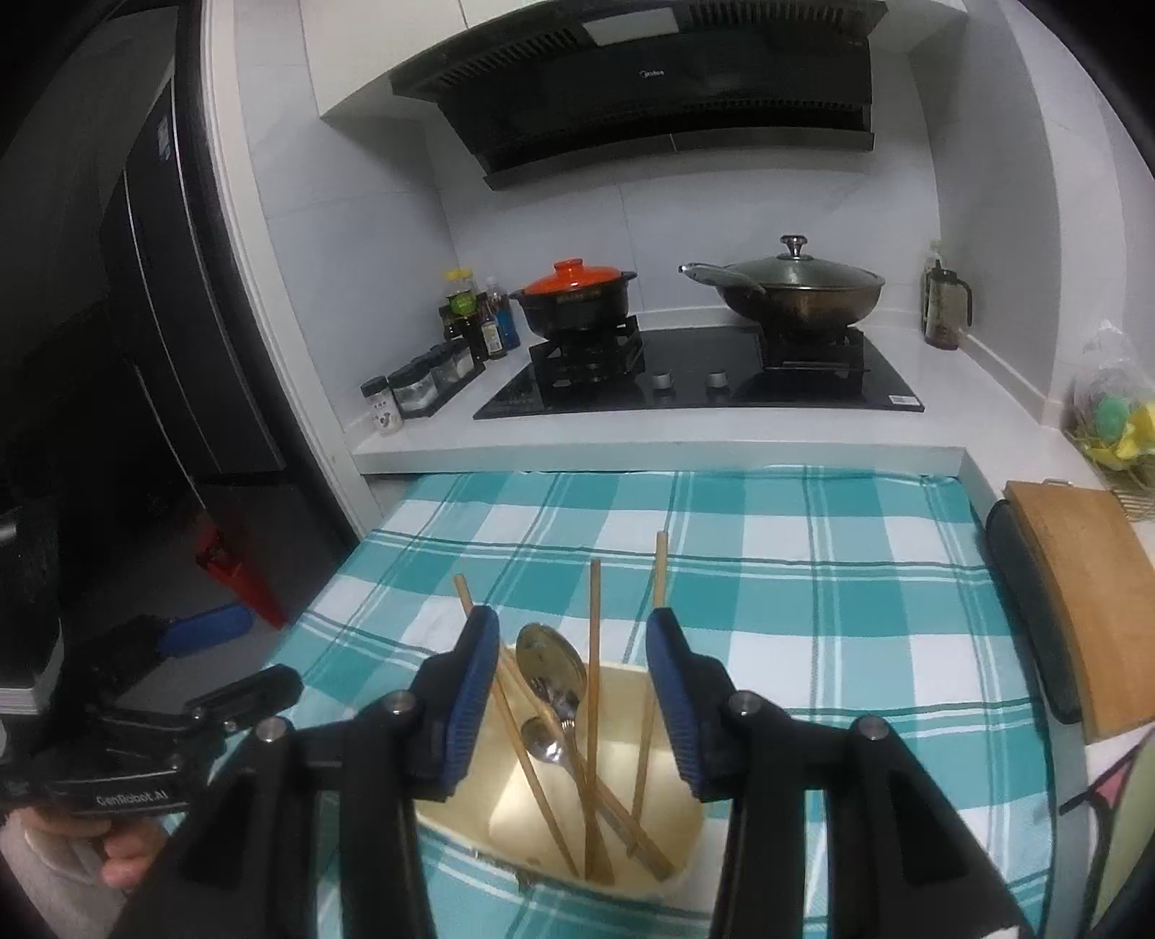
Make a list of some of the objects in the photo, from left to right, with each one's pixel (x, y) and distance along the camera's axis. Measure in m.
seasoning jar: [388, 418], 0.797 m
seasoning jar: [413, 385], 0.823 m
seasoning jar: [441, 360], 0.892 m
seasoning jar: [463, 360], 0.970 m
metal spoon: [536, 737], 0.315 m
black pot: [562, 312], 0.752 m
black gas stove: [627, 368], 0.792 m

